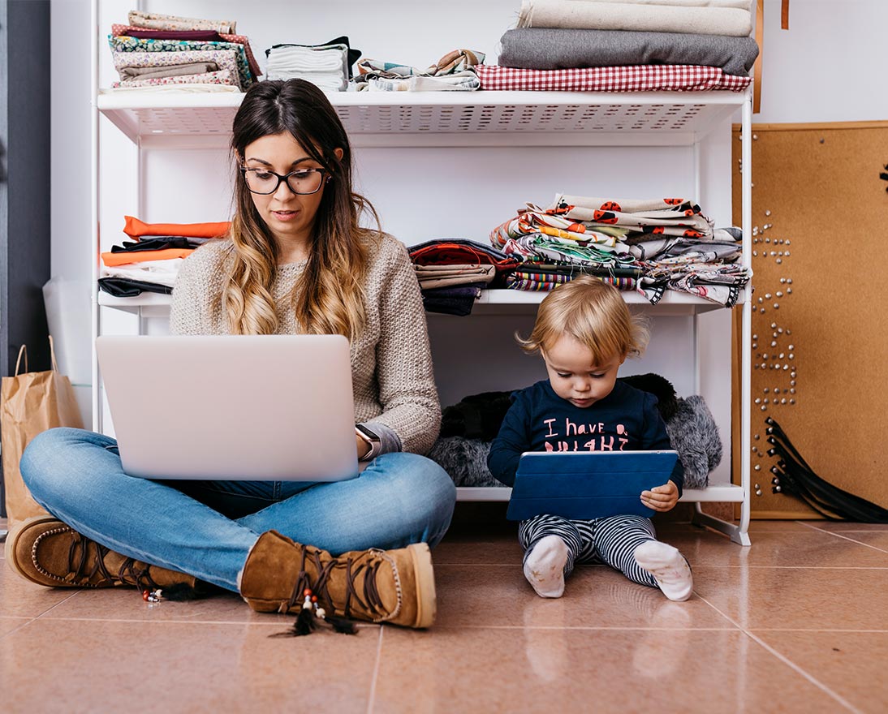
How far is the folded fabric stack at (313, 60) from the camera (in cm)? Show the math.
Endpoints: (265, 57), (359, 57)
Real size ≈ 20.7 cm
Size in the image = 359 - 265 = 94 px
Focal length ≈ 770 px
Distance from the camera = focal length * real size / size in the image = 770 * 20.7 / 94 = 169.6 cm
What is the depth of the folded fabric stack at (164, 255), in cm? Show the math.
Endpoints: (98, 287), (229, 223)
Real size ≈ 31.8 cm
Size in the image = sqrt((229 - 98)^2 + (287 - 223)^2) = 146 px
Distance from the camera = focal length * real size / size in the image = 770 * 31.8 / 146 = 167.7 cm
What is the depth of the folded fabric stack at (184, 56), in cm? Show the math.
Endpoints: (109, 48), (252, 51)
Real size ≈ 31.2 cm
Size in the image = sqrt((252 - 109)^2 + (51 - 48)^2) = 143 px
Distance from the camera = focal length * real size / size in the image = 770 * 31.2 / 143 = 168.0 cm
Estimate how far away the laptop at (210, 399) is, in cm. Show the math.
Endpoints: (110, 410), (354, 407)
Real size ≈ 32.1 cm
Size in the image = sqrt((354 - 110)^2 + (410 - 407)^2) = 244 px
Distance from the camera = focal length * real size / size in the image = 770 * 32.1 / 244 = 101.3 cm
